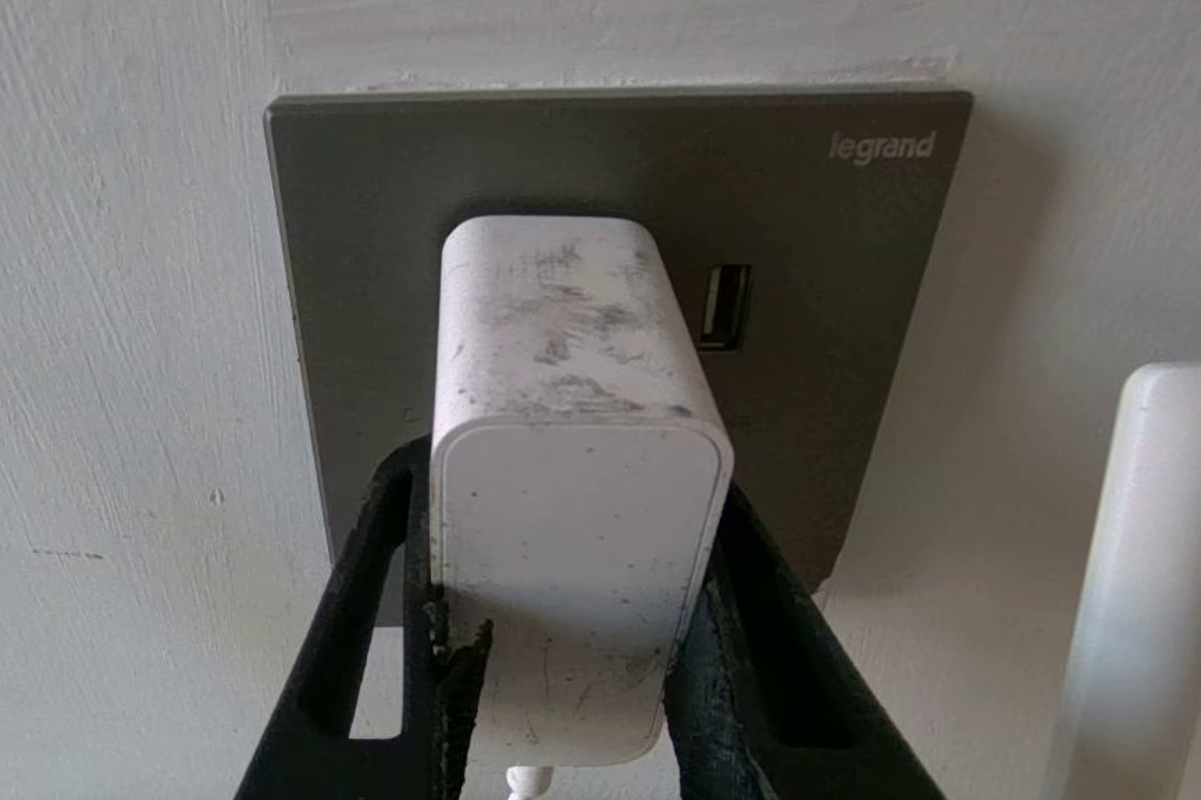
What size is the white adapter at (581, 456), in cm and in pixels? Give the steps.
Real size ~ 7.1 cm
Edge pixels: (571, 764), (589, 219)
Apparent size = sqrt((589 - 571)**2 + (764 - 219)**2) = 545 px
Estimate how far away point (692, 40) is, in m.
0.11
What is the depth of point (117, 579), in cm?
16.6
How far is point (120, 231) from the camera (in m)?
0.13
